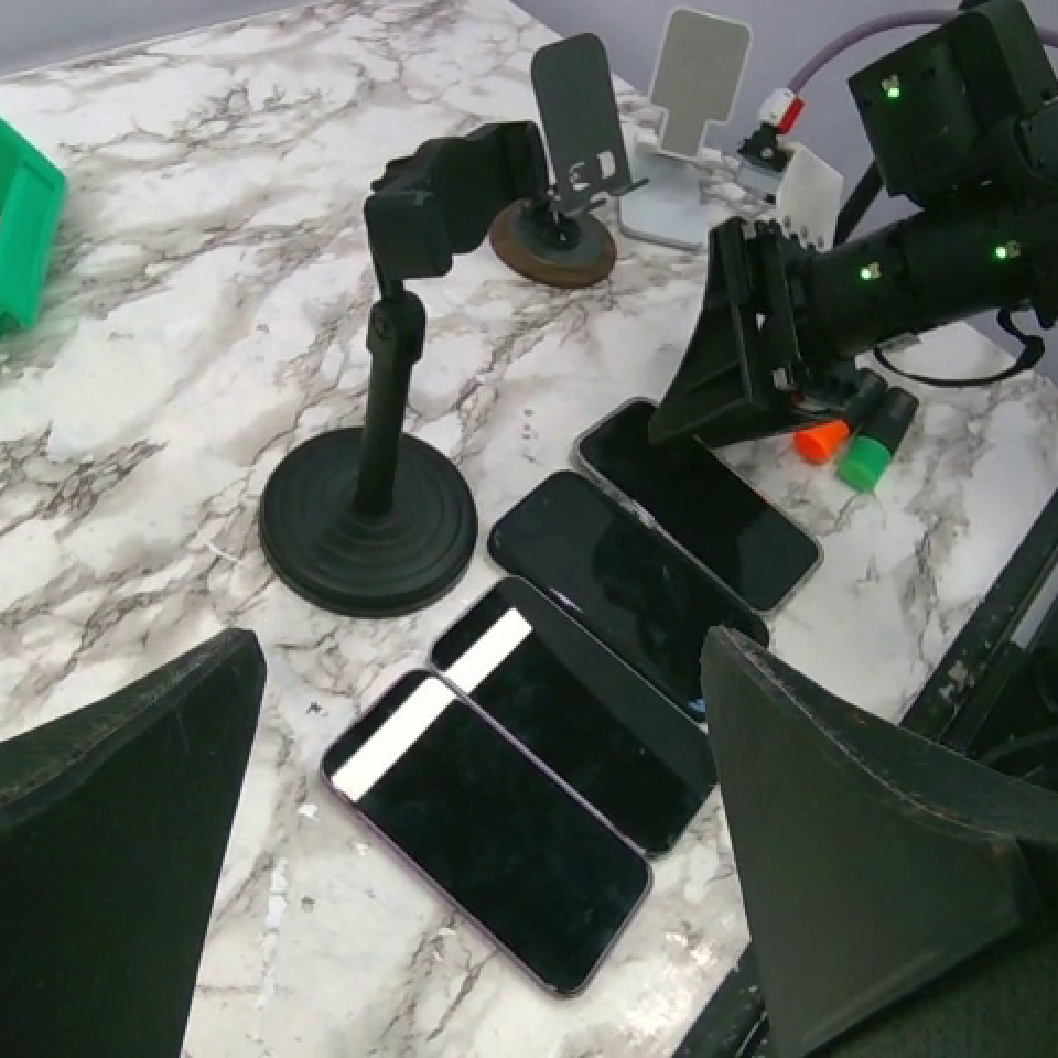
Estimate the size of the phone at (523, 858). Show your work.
Real span: about 14.4 cm
Edges: (363, 716), (613, 939)
Span in pixels = sqrt((613 - 363)^2 + (939 - 716)^2) = 335 px
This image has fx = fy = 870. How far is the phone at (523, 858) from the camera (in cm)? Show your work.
Distance from the camera = focal length * real span / span in pixels = 870 * 14.4 / 335 = 37.4 cm
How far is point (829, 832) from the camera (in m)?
0.089
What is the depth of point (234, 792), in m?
0.135
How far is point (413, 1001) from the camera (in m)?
0.338
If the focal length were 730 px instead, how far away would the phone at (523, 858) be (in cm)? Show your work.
Distance from the camera = focal length * real span / span in pixels = 730 * 14.4 / 335 = 31.4 cm
